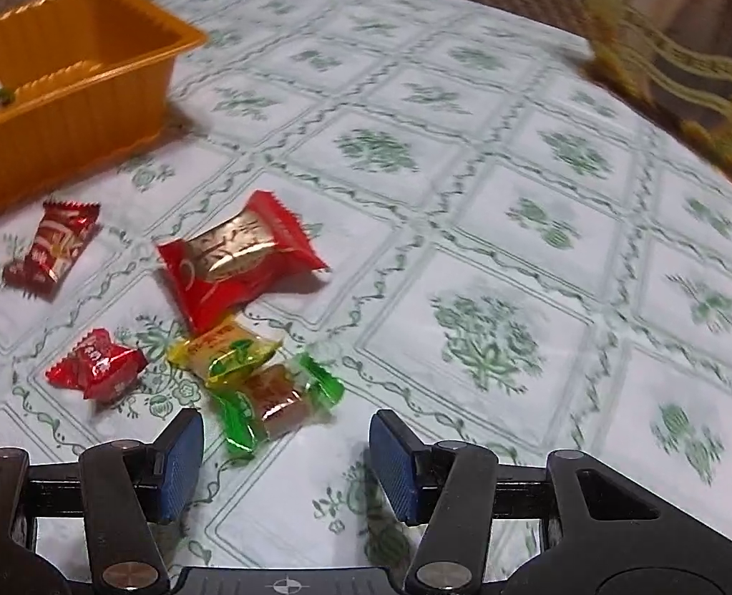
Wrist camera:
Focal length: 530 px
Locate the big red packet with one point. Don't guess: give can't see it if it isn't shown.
(237, 257)
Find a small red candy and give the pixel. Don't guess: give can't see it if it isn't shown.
(98, 364)
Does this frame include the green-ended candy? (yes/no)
yes
